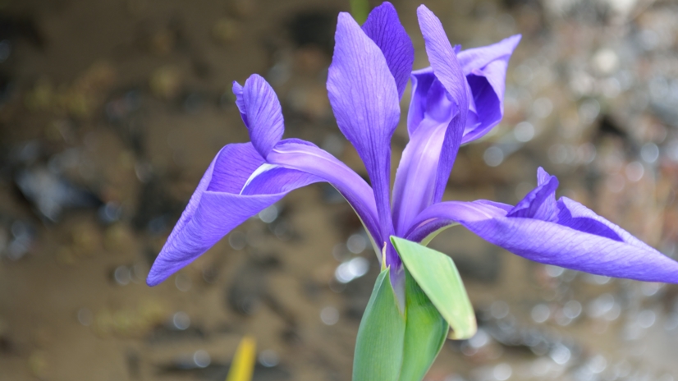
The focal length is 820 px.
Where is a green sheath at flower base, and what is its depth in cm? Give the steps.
Location: (440, 285)
Endpoints: (393, 236), (475, 333)
Apparent span = √((475 - 393)² + (333 - 236)²) = 127 px
True span ≈ 2.0 cm
Distance = focal length · true span / apparent span = 820 · 2.0 / 127 = 12.9 cm
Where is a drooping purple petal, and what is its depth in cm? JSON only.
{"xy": [556, 242], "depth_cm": 13.6}
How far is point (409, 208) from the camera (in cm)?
16.6
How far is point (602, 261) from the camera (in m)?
0.14
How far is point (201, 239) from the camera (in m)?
0.14
